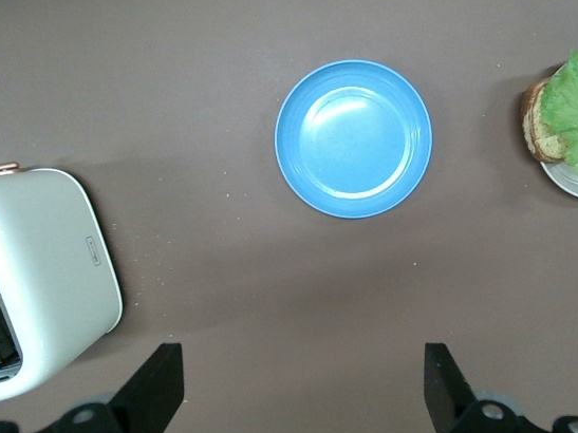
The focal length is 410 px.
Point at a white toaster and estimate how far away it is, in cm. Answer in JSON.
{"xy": [56, 293], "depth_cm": 42.5}
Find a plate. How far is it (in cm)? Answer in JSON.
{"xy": [352, 124], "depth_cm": 52.7}
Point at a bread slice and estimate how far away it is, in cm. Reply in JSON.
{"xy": [546, 145], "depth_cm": 50.1}
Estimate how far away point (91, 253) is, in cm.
49.9
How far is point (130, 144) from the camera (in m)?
0.532
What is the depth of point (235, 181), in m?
0.542
